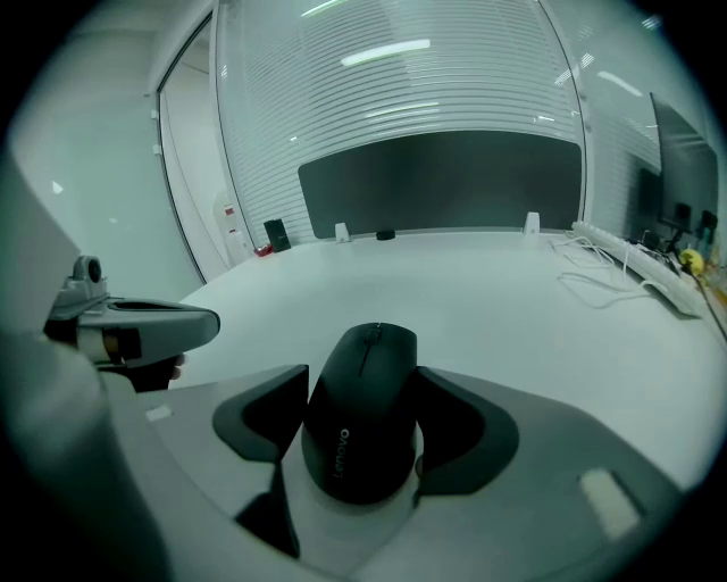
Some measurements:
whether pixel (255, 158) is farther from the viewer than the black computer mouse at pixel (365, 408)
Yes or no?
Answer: yes
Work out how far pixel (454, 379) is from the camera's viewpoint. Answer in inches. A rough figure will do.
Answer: 3 inches
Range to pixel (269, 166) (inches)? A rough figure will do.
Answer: 19 inches
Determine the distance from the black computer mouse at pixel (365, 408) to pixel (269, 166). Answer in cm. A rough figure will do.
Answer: 71 centimeters
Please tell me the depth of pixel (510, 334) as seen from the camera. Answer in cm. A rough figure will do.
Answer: 13 centimeters
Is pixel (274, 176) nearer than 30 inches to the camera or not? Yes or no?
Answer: yes
